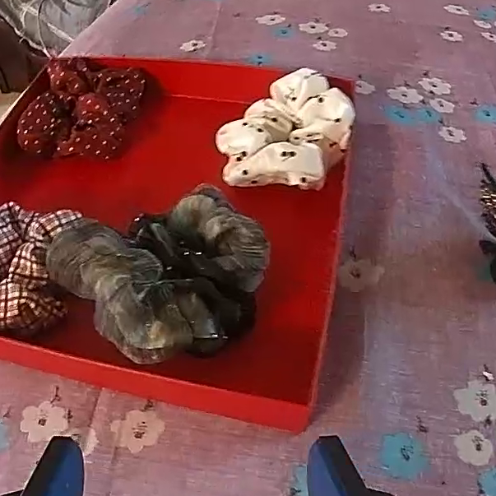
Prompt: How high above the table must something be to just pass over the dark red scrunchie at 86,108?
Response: 4.4 centimetres.

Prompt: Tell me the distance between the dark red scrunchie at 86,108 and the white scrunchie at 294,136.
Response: 14.0 centimetres.

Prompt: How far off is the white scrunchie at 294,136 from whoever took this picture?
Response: 29.6 centimetres.

